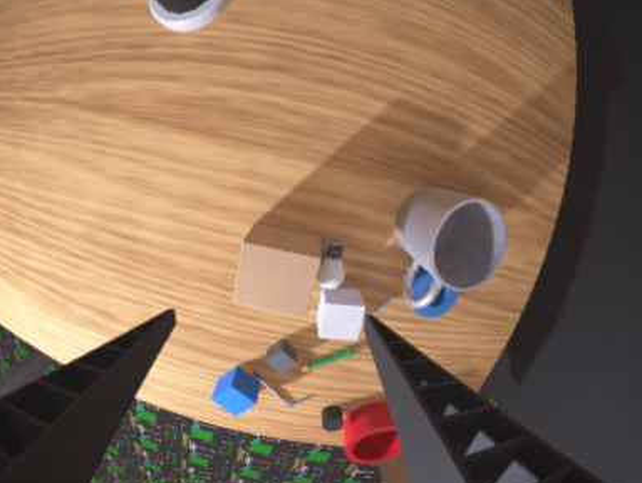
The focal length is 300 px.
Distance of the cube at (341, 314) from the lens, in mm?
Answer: Approx. 285mm.
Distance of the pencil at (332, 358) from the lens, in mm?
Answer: Approx. 336mm.
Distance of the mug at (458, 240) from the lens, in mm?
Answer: Approx. 300mm.
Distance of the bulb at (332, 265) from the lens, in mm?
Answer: Approx. 287mm.
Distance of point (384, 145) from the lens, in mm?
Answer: Approx. 283mm.
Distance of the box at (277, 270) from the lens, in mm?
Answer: Approx. 239mm.
